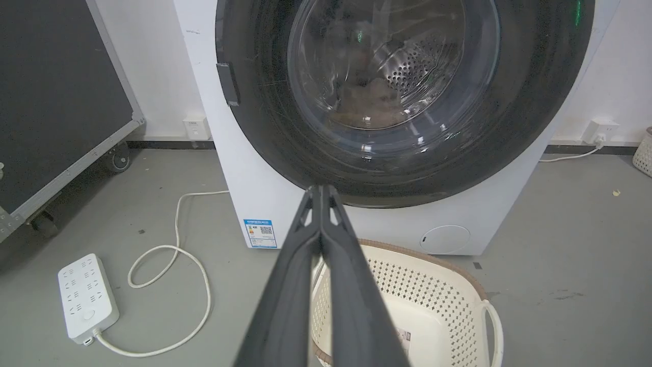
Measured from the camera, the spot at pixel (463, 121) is 39.9 cm away.
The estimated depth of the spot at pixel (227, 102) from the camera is 38.4 cm.
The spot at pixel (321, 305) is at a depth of 47.7 cm.
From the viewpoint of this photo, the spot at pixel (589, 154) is 100.1 cm away.
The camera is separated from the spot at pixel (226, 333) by 53.3 cm.
